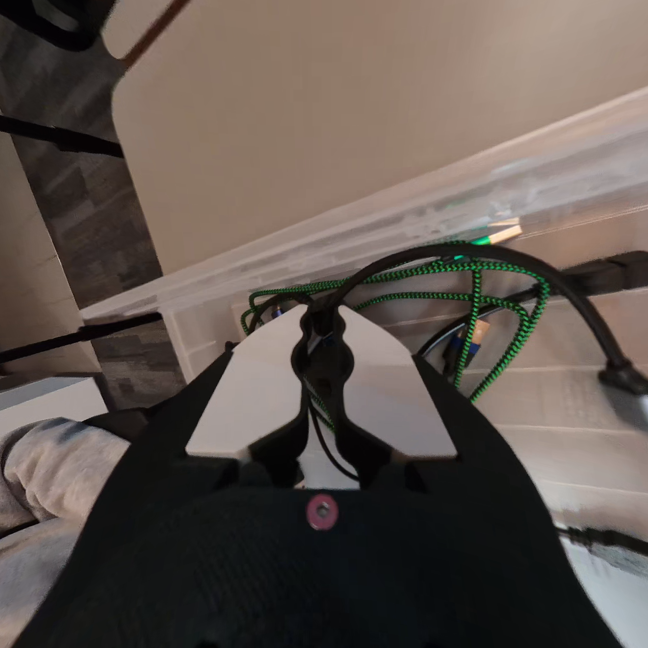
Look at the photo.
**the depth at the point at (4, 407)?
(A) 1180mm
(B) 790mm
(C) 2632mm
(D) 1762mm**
(D)

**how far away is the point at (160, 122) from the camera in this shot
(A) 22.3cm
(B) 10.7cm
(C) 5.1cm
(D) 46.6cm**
(A)

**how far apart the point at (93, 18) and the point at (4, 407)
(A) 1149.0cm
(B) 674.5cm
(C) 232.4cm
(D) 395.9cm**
(C)

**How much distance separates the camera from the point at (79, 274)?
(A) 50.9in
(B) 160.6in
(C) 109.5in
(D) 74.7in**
(D)

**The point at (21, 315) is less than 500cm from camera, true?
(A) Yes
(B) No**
(A)

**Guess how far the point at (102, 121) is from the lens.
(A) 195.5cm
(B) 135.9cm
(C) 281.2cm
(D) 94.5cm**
(B)

